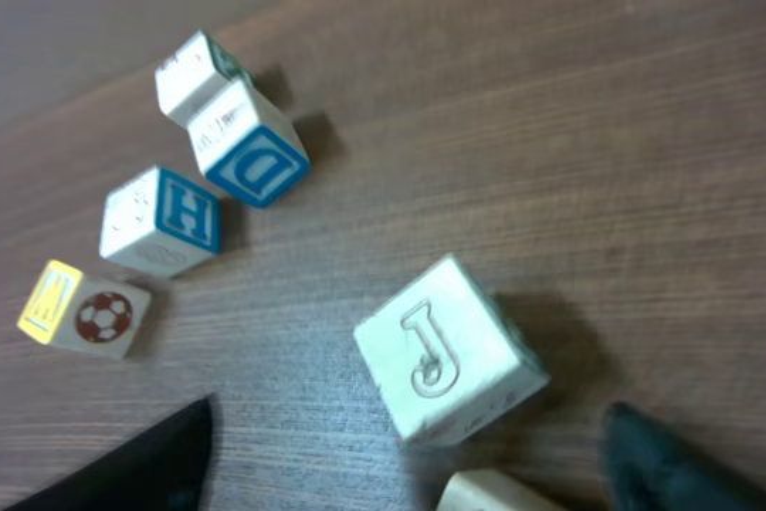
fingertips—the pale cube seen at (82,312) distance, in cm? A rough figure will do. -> Approximately 15cm
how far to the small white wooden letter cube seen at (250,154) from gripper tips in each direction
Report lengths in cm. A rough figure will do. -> 6cm to the left; 4cm up; 9cm forward
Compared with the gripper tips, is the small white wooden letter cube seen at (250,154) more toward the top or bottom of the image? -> Top
